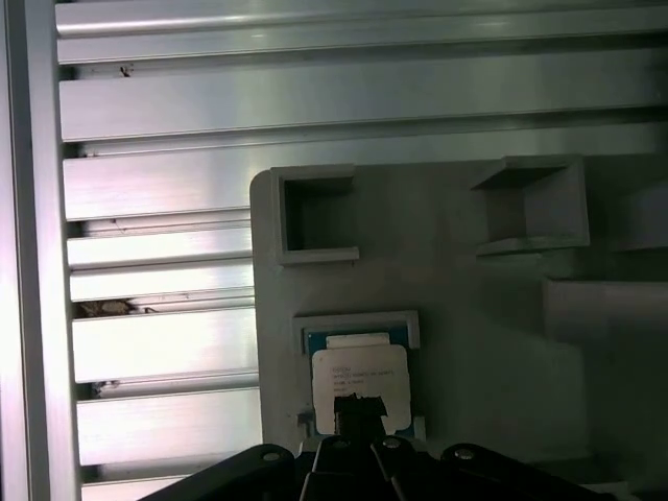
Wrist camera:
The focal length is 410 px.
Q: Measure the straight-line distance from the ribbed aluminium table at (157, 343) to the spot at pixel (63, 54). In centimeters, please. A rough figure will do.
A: ~15 cm
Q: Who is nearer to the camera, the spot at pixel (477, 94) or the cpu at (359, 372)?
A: The cpu at (359, 372), I think.
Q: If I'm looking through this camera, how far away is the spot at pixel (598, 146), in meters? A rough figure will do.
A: Its depth is about 0.21 m.
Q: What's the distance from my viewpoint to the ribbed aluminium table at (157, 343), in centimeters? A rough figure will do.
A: It's about 20 cm away.
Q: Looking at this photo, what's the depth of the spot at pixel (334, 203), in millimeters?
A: It's 201 mm away.
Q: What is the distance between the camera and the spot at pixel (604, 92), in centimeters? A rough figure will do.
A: Its depth is about 21 cm.
